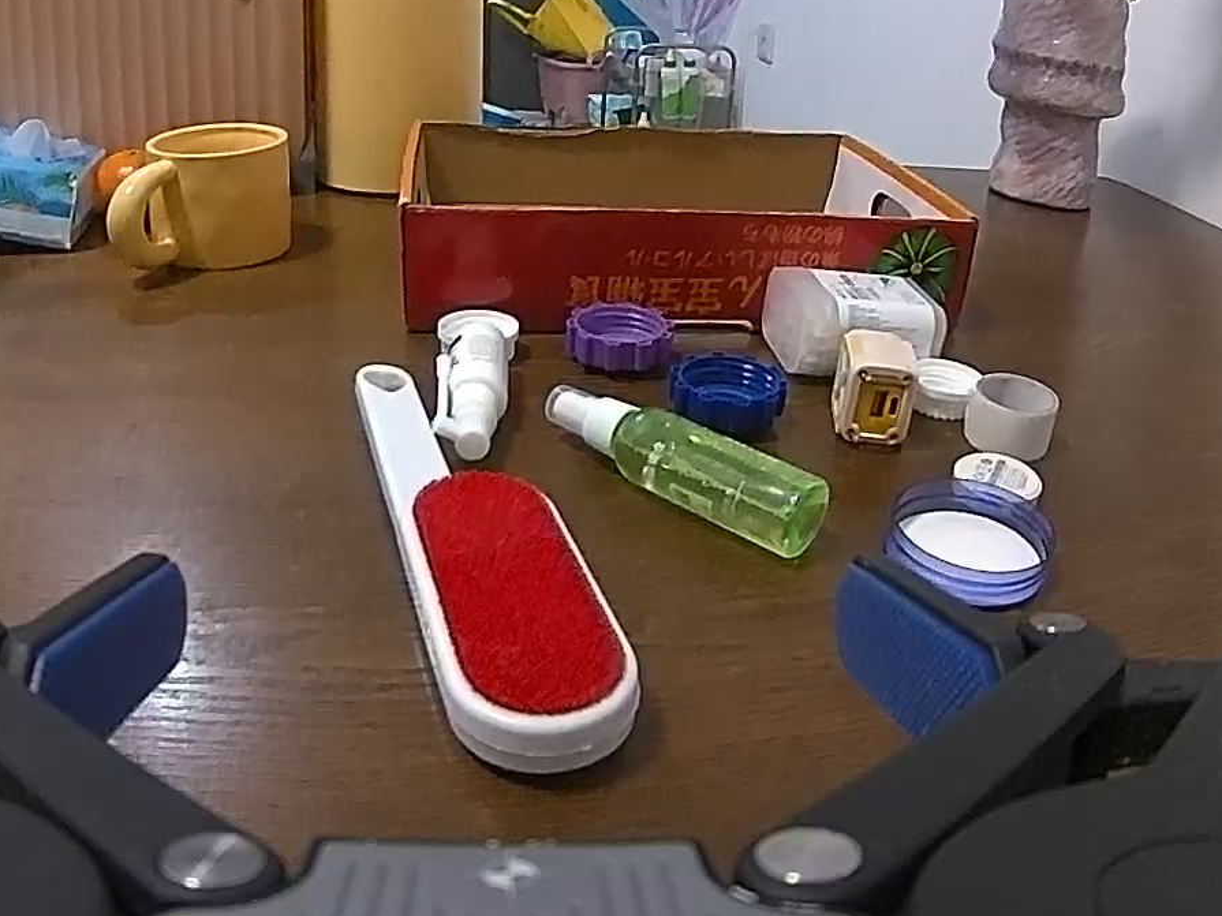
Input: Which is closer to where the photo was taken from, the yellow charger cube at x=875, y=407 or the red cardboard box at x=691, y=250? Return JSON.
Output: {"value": "yellow charger cube"}
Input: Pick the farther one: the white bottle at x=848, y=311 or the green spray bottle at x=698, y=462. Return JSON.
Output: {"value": "white bottle"}
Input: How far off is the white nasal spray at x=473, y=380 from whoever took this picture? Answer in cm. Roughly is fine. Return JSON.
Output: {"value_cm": 45}
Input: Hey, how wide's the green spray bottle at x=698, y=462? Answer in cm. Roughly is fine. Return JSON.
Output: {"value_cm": 3}
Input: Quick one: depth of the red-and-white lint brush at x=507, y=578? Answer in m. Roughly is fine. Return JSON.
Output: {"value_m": 0.31}
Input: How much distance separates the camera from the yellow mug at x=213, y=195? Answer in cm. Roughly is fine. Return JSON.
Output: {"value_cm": 62}
